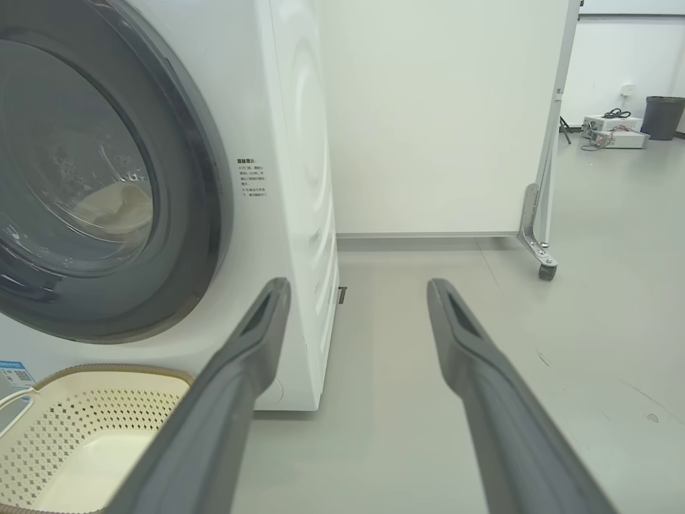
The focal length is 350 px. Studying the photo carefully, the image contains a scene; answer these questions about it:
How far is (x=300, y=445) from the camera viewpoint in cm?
60.1

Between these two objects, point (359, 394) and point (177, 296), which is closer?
point (177, 296)

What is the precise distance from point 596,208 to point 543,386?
1233 millimetres

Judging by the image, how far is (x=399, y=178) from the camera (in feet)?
3.614

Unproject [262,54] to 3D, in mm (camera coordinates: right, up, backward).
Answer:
(-83, 209, -375)

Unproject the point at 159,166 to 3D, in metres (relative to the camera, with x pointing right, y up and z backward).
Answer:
(-0.211, 0.104, -0.409)

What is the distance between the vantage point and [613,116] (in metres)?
3.286

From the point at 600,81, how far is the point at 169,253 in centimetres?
413.3

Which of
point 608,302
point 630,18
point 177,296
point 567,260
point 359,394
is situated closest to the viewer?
point 177,296

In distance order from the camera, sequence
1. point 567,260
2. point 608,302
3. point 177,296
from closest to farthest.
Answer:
point 177,296, point 608,302, point 567,260

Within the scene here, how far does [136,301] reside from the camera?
1.588 ft

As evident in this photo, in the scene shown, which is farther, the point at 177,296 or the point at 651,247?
the point at 651,247

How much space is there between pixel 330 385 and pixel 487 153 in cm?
80.8

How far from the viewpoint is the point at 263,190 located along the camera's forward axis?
435mm

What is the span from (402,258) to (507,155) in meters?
0.454

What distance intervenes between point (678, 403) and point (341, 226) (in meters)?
0.938

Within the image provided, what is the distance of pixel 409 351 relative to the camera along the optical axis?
0.800m

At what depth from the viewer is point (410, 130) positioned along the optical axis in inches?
41.06

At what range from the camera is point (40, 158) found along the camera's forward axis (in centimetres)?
50.8

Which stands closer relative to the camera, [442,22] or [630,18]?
[442,22]

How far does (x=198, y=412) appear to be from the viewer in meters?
0.062

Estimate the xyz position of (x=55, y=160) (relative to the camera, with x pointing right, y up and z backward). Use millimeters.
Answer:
(-420, 140, -512)

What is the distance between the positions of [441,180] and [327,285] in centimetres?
54.1
